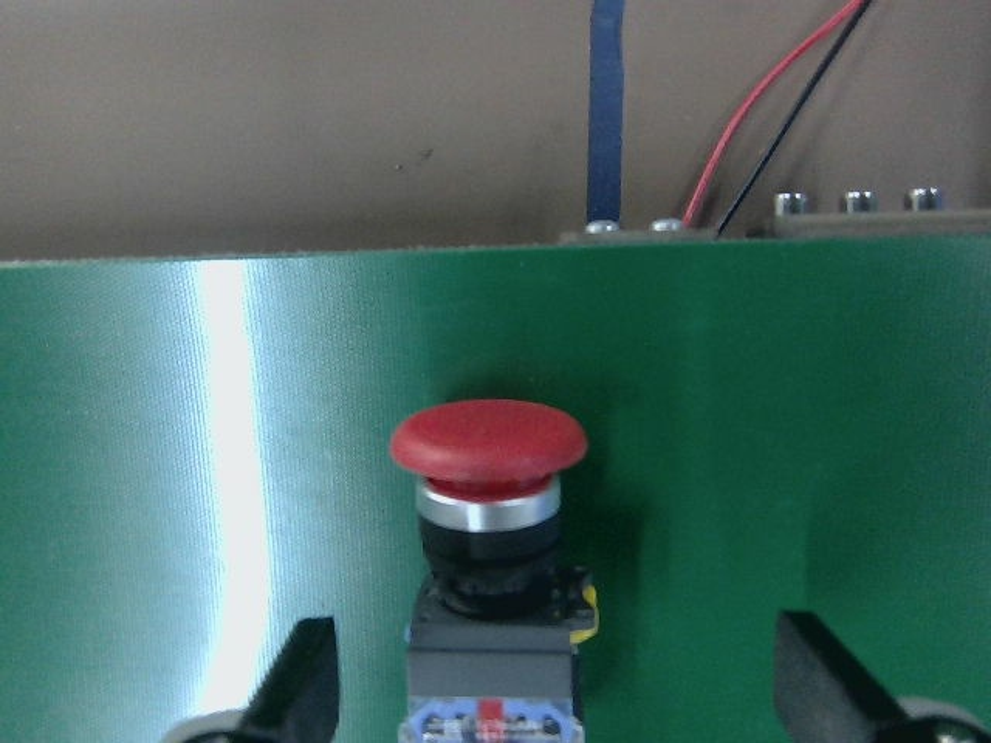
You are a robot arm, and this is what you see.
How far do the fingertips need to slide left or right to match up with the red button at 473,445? Roughly 0.017 m left.
